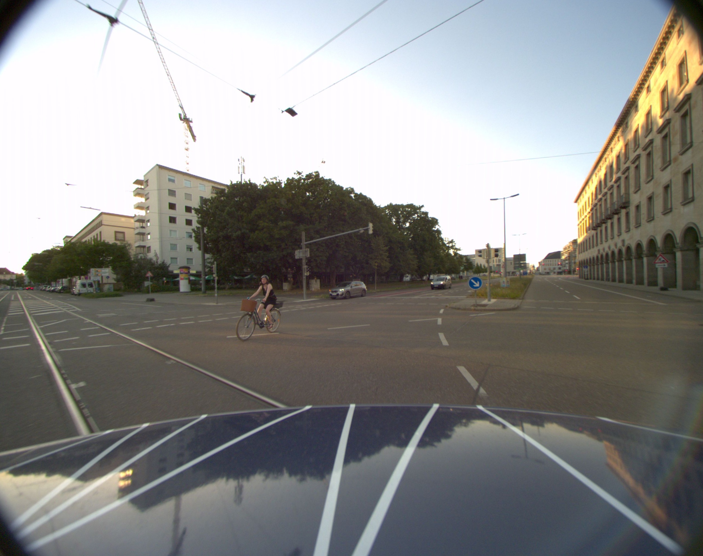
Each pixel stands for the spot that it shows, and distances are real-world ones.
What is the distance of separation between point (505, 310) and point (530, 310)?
1.73m

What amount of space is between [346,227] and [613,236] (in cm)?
3917

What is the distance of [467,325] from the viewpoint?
847cm

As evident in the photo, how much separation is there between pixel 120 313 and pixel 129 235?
6472cm

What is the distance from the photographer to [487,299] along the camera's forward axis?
54.1ft

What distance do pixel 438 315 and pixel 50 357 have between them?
12025 millimetres

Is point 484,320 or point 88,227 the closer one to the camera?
point 484,320

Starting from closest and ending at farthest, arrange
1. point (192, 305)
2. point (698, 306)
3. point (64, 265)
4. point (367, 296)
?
point (698, 306), point (192, 305), point (367, 296), point (64, 265)

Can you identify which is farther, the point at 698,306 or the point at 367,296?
the point at 367,296

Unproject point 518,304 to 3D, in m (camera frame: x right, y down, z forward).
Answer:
(9.38, 1.34, 14.01)

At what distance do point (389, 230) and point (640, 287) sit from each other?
2850 centimetres

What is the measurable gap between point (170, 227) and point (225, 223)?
30.9 metres

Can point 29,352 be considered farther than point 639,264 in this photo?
No

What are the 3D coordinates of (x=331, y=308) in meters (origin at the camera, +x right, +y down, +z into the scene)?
(-1.35, 1.72, 15.21)

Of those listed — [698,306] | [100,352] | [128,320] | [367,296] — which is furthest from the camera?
[367,296]

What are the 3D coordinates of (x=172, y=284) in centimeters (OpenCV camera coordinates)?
(-3554, 77, 4856)

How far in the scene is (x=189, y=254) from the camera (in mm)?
52069

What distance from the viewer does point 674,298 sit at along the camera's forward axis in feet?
52.9

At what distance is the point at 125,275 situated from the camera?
43.6 meters

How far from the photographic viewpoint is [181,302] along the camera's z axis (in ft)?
75.8

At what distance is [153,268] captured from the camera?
39.2 m

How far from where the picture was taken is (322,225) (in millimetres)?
27866

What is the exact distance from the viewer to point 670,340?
6.25 meters
